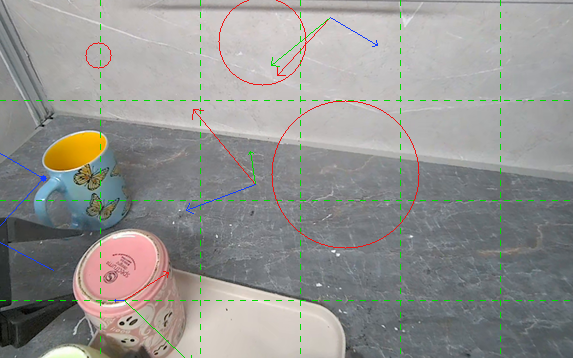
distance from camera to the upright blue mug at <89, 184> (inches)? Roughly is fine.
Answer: about 16 in
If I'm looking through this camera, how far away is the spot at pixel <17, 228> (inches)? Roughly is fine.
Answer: about 10 in
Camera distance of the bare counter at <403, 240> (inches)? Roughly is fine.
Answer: about 19 in
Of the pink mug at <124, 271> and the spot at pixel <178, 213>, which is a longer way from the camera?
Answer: the spot at pixel <178, 213>
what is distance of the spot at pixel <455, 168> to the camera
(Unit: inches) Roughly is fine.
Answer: about 23 in
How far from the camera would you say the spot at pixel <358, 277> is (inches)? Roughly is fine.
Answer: about 17 in
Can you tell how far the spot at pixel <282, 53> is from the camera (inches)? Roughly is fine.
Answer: about 22 in
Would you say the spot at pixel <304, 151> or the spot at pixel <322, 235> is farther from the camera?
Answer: the spot at pixel <304, 151>
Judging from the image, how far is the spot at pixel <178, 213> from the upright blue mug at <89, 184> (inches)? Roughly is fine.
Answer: about 5 in
